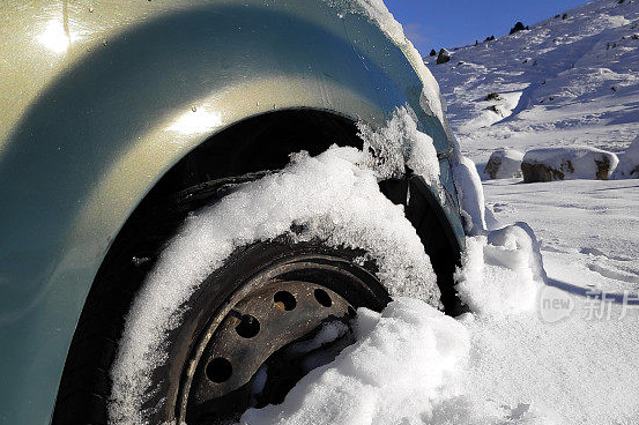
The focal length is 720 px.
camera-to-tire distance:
39.9 inches
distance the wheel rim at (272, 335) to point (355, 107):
15.3 inches
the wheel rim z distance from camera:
43.2 inches
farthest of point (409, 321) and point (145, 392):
Point (409, 321)
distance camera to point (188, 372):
39.7 inches
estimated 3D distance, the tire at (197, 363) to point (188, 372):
0.7 inches
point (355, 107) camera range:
45.4 inches
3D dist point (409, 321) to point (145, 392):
17.7 inches
